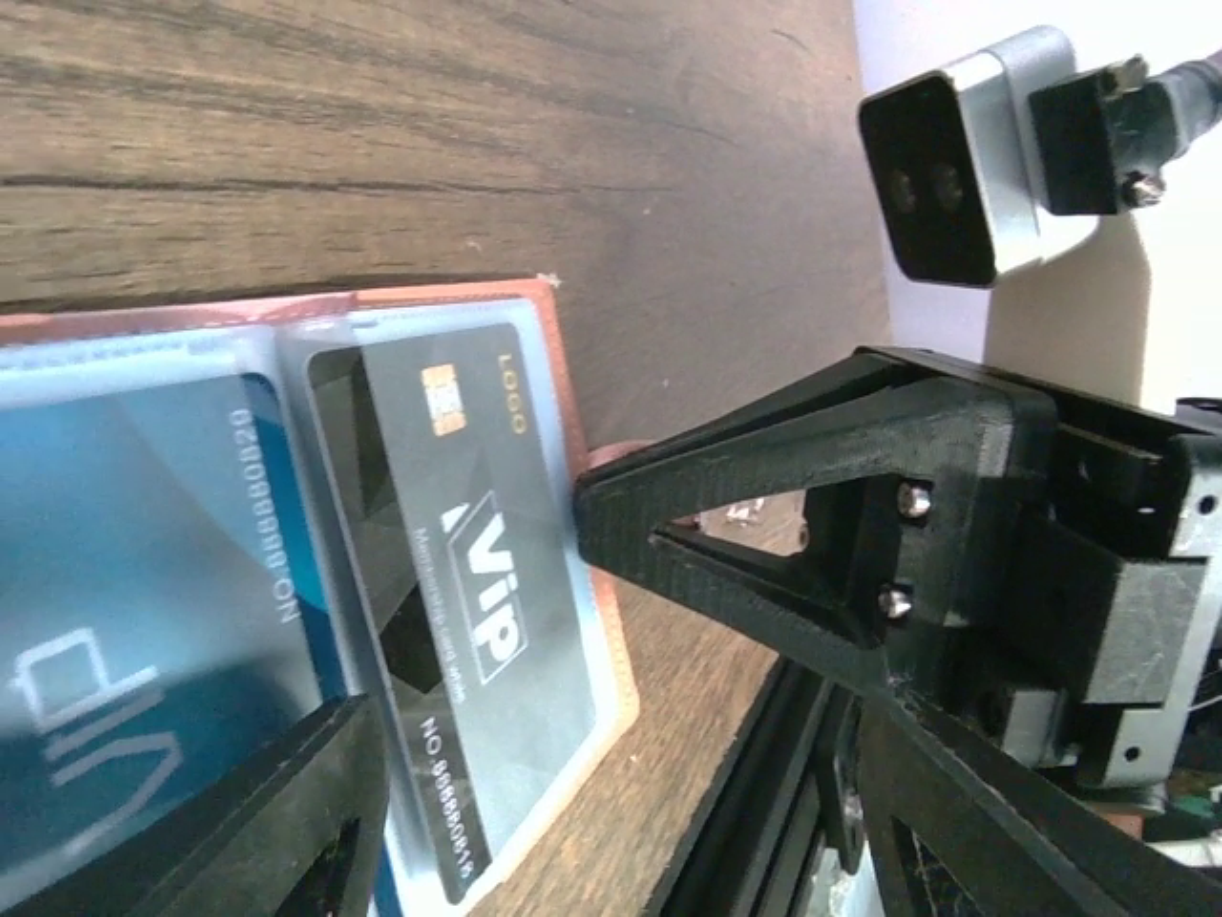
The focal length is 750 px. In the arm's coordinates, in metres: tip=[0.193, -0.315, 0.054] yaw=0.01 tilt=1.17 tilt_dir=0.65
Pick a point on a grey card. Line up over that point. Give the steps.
Grey card: pixel (478, 612)
Where the gripper would land: (424, 716)
Offset right in the picture ≈ 0.012 m
Offset up in the picture ≈ 0.015 m
Picture right, in the arm's axes = (cos(yaw), sin(yaw)) = (cos(0.01), sin(0.01)) = (1.000, 0.010)
Picture up, in the arm's axes = (-sin(yaw), cos(yaw)) = (-0.010, 1.000)
Move = offset right × picture right + offset up × picture up = 0.012 × (1.000, 0.010) + 0.015 × (-0.010, 1.000) = (0.012, 0.015) m
Goal = tip + move = (0.193, -0.315) + (0.012, 0.015) = (0.205, -0.300) m
Length of the move = √(0.012² + 0.015²) = 0.019 m
Lined up to begin with (within 0.02 m)? 0.019 < 0.02, so yes
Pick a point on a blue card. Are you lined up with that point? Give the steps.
Blue card: pixel (115, 633)
Where the gripper would land: (424, 716)
Offset right in the picture ≈ -0.045 m
Offset up in the picture ≈ 0.014 m
Picture right, in the arm's axes = (cos(yaw), sin(yaw)) = (cos(0.01), sin(0.01)) = (1.000, 0.010)
Picture up, in the arm's axes = (-sin(yaw), cos(yaw)) = (-0.010, 1.000)
Move = offset right × picture right + offset up × picture up = -0.045 × (1.000, 0.010) + 0.014 × (-0.010, 1.000) = (-0.045, 0.014) m
Goal = tip + move = (0.193, -0.315) + (-0.045, 0.014) = (0.148, -0.301) m
Length of the move = √((-0.045)² + 0.014²) = 0.047 m
Lined up (within 0.02 m)? 0.047 ≥ 0.02, so no
